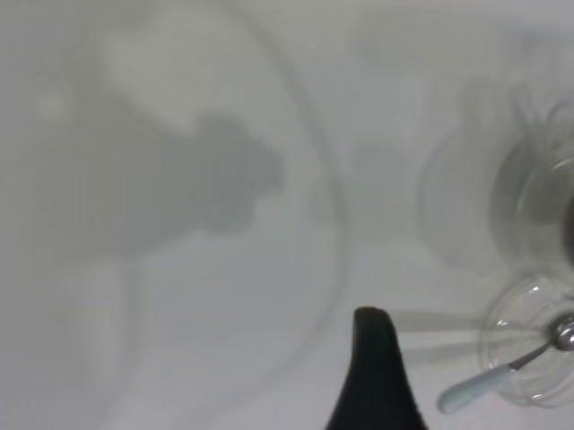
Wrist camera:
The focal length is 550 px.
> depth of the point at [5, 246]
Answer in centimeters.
26.0 cm
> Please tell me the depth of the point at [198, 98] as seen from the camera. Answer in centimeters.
27.3 cm
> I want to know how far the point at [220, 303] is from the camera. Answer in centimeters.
30.1 cm
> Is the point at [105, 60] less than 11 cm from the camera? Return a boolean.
False
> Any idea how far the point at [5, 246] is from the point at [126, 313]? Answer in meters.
0.065 m
